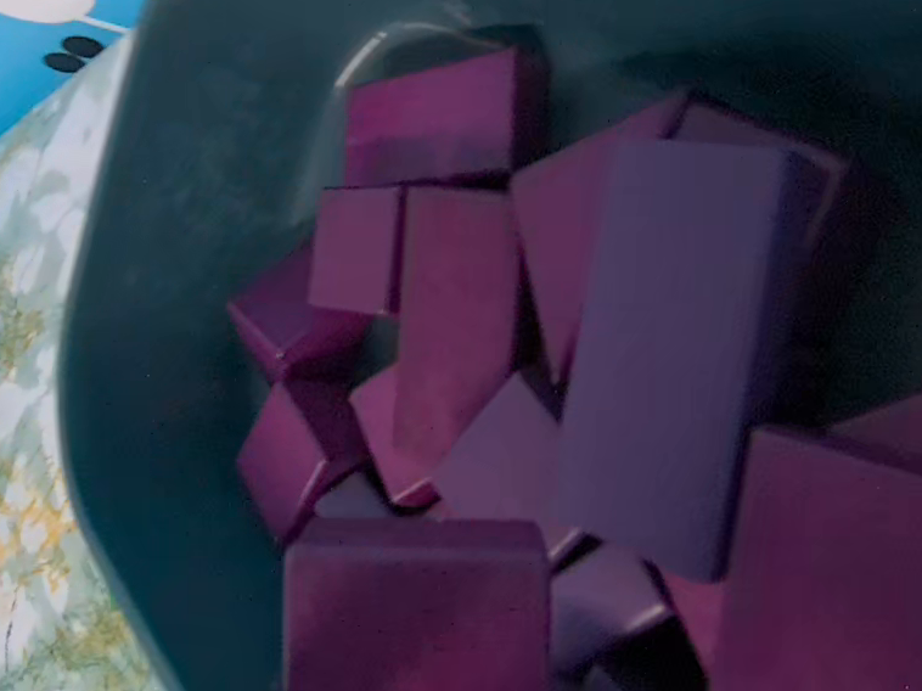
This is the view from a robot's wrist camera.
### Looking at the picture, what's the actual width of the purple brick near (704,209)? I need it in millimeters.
The purple brick near (704,209): about 29 millimeters.

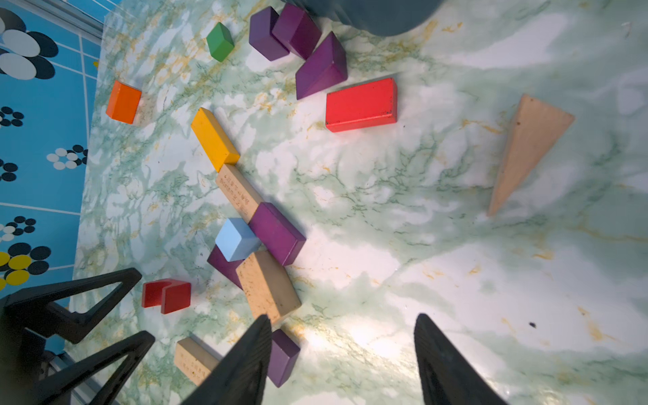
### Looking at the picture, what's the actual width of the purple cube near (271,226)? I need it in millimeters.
The purple cube near (271,226): about 32 millimeters.

